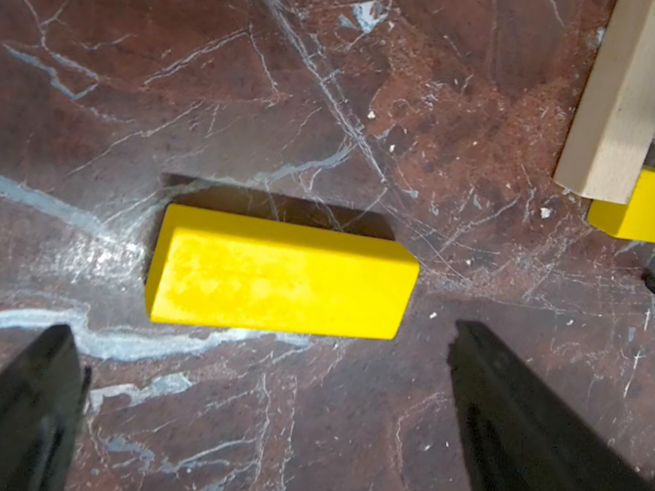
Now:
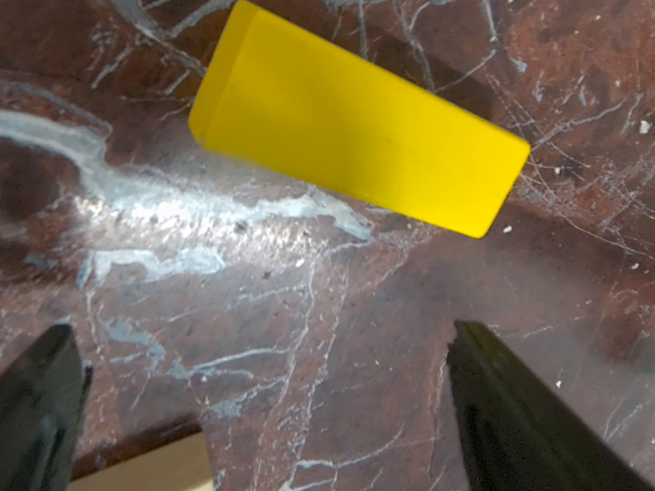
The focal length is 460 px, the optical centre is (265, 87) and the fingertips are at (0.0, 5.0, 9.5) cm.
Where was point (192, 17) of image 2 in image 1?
[137, 221]
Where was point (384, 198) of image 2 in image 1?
[304, 325]
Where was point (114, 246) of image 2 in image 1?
[103, 385]
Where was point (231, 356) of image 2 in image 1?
[209, 450]
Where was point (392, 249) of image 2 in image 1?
[330, 349]
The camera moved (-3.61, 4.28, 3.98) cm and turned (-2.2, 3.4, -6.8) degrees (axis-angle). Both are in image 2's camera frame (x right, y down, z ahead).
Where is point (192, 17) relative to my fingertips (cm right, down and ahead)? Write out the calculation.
In image 1: (137, 221)
Lens distortion: small, but non-square pixels can throw off triangulation
Depth by eye ~ 10.2 cm
Right of the camera = (x - centre x) * depth / focal length = (192 - 265) * 10.2 / 460 = -1.6 cm
Down from the camera = (y - centre y) * depth / focal length = (17 - 87) * 10.2 / 460 = -1.6 cm
Offset = (right, down, depth) - fingertips = (-1.6, -1.6, 10.2) - (0.0, 5.0, 9.5) = (-1.6, -6.6, 0.7) cm
Between the fingers? no
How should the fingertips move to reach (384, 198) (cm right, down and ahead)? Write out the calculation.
In image 1: (304, 325)
Lens distortion: small
Without the rotation = (304, 325) rotated by (2.2, -3.4, 6.8) degrees = (249, 304)
Disparity in x = 249 - 384 = -135 px
Pixels from centre = 249 - 265 = -16 px
Depth = (focal length * move right - pixels from centre * move ahead) / disparity = (460 * (-3.61) - (-16) * 3.98) / (-135) = (-1660.6 - (-63.68)) / (-135) = -1596.92 / (-135) = 11.8 cm
Right of the camera ~ 3.1 cm
Down from the camera ~ 2.7 cm
Offset = (right, down, depth) - fingertips = (3.1, 2.7, 11.8) - (0.0, 5.0, 9.5) = (3.1, -2.3, 2.3) cm
Between the fingers? no
